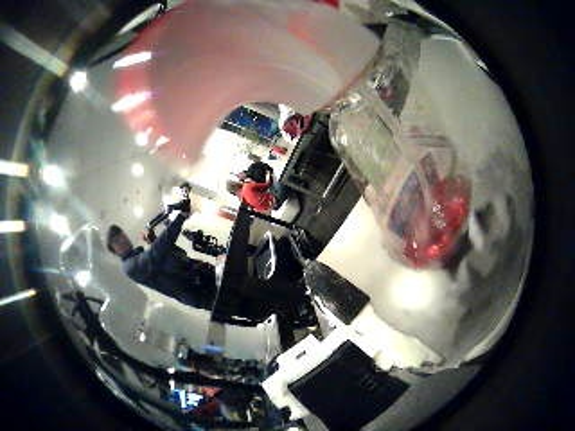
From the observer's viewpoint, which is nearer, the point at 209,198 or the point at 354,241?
the point at 354,241

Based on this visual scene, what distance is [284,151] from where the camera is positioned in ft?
4.268

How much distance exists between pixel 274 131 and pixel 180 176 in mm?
4350

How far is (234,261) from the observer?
569 millimetres

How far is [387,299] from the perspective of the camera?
0.513ft

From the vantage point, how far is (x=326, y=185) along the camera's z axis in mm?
1549

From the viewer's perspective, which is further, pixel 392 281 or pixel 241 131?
pixel 241 131

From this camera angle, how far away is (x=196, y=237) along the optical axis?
969 mm

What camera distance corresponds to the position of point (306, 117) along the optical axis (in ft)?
3.206

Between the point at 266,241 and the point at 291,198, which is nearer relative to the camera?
the point at 266,241

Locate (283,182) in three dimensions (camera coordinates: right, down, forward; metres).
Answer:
(-0.046, -0.256, 1.131)

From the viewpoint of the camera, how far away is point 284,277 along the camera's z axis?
627mm

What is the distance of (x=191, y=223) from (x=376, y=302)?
5.352 meters

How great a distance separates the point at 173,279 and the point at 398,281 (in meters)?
1.037

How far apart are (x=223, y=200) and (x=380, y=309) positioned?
552.8 cm

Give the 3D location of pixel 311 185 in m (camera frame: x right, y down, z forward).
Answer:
(0.333, -0.381, 1.898)

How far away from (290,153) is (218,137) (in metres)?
5.181

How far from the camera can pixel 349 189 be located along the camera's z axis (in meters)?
1.229

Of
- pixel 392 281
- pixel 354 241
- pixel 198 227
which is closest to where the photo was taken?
pixel 392 281

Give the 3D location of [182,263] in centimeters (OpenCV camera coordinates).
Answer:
(-66.9, 32.0, 68.4)

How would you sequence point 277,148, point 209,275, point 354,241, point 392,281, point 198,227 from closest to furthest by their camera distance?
point 392,281 → point 354,241 → point 209,275 → point 277,148 → point 198,227

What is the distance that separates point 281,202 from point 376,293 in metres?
1.754

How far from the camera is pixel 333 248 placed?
312 mm
